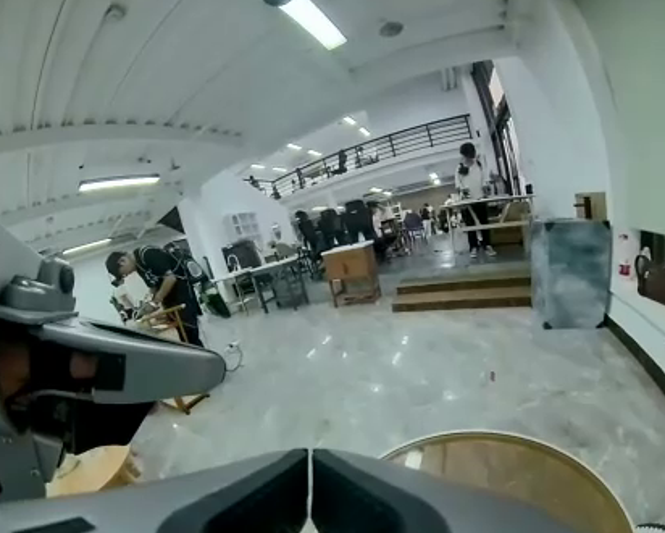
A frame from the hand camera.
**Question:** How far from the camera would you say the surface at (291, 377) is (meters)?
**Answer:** 1.70 m

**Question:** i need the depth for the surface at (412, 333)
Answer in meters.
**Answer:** 1.98 m

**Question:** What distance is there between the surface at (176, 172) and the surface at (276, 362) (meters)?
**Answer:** 3.64 m

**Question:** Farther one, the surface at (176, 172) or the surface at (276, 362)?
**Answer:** the surface at (176, 172)

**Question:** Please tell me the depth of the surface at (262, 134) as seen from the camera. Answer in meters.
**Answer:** 3.59 m

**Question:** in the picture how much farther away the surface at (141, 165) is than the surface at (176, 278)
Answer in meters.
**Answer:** 1.27 m

